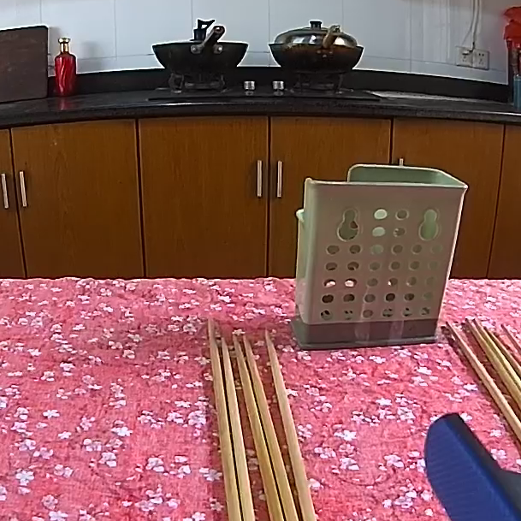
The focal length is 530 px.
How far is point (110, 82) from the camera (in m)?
1.978
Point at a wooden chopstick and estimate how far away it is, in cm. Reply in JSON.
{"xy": [281, 392], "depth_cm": 38.1}
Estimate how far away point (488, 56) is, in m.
1.978
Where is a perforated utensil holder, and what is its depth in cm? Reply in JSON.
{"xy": [375, 233], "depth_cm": 40.9}
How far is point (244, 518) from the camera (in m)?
0.267
